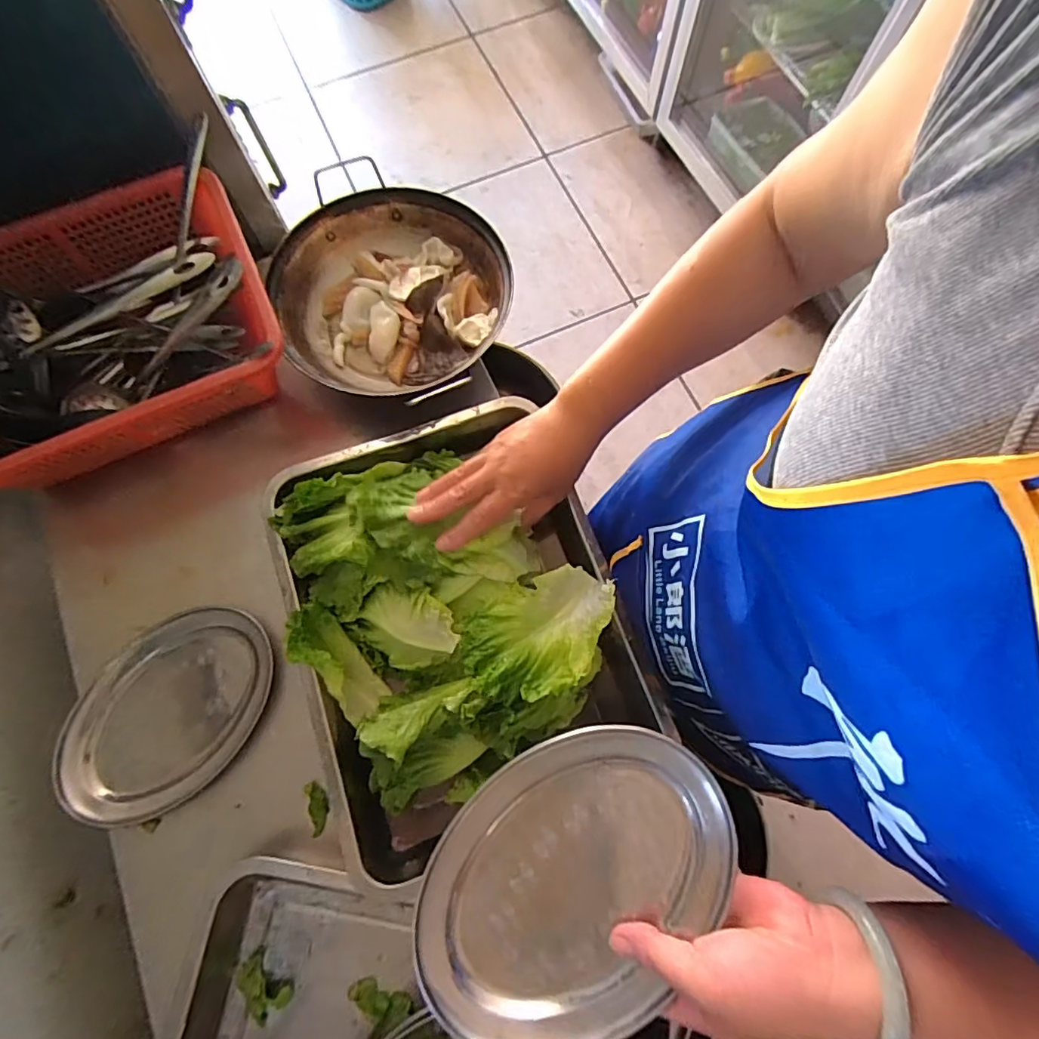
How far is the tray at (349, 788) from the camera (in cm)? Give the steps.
Opposite edges: (267, 488), (423, 868)
Physical size: about 37.8 cm
Size in the image = sqrt((423 - 267)^2 + (868 - 488)^2) = 411 px
Focal length: about 530 px
Distance = focal length * physical size / size in the image = 530 * 37.8 / 411 = 48.7 cm
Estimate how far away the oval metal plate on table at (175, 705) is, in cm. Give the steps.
Opposite edges: (67, 814), (260, 622)
Physical size: about 25.4 cm
Size in the image = sqrt((260 - 67)^2 + (814 - 622)^2) = 272 px
Distance = focal length * physical size / size in the image = 530 * 25.4 / 272 = 49.5 cm
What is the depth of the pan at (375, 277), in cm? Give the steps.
Opposite edges: (283, 237), (494, 342)
Physical size: about 25.7 cm
Size in the image = sqrt((494 - 283)^2 + (342 - 237)^2) = 236 px
Distance = focal length * physical size / size in the image = 530 * 25.7 / 236 = 57.7 cm
